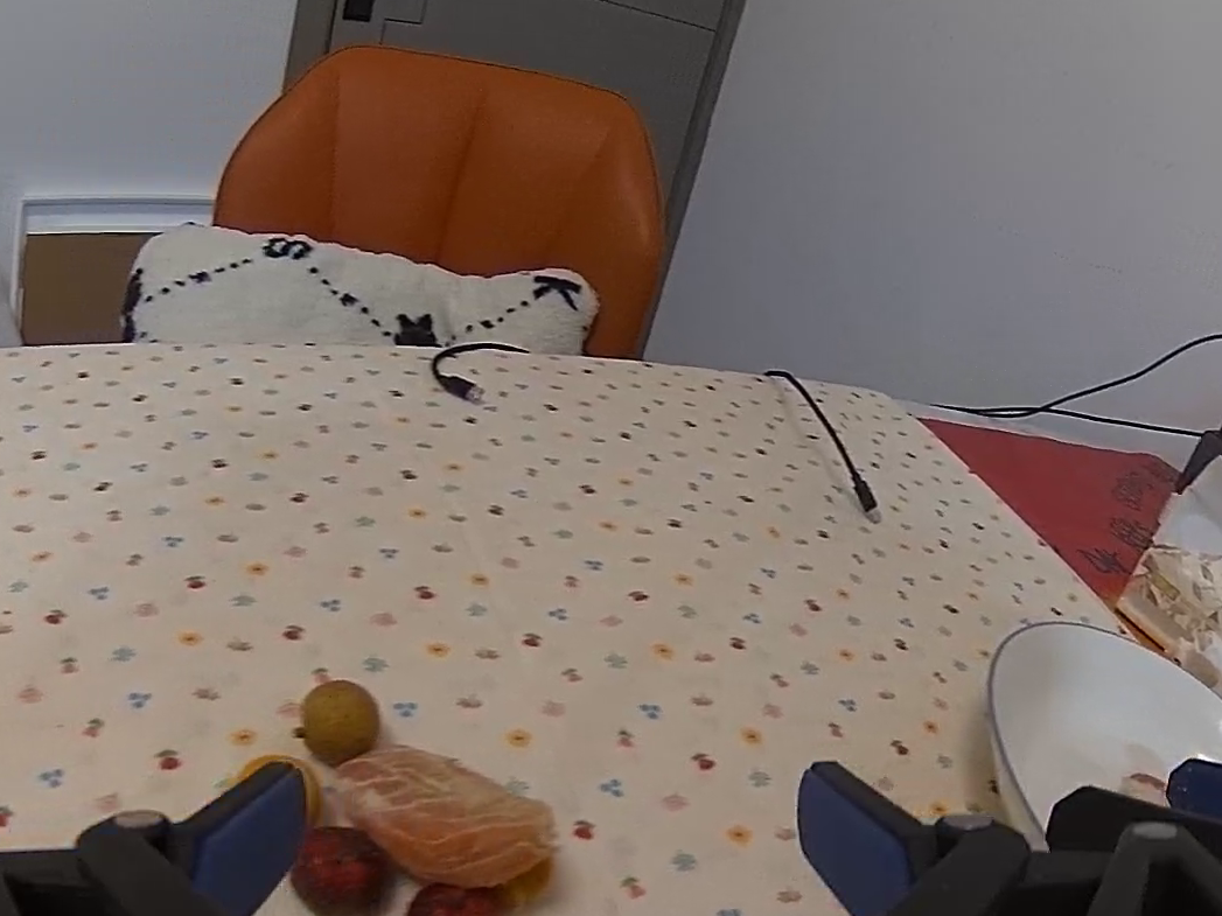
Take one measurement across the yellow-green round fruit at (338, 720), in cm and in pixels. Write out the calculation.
Actual span ≈ 2.5 cm
Opposite edges: (302, 739), (376, 702)
Apparent span = √((376 - 302)² + (739 - 702)²) = 83 px
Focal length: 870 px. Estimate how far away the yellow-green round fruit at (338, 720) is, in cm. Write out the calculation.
Distance = focal length · actual span / apparent span = 870 · 2.5 / 83 = 26.2 cm
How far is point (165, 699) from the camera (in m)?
0.260
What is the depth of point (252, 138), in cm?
79.9
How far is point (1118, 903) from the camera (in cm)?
7.0
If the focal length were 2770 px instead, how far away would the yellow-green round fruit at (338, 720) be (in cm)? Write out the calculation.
Distance = focal length · actual span / apparent span = 2770 · 2.5 / 83 = 83.4 cm
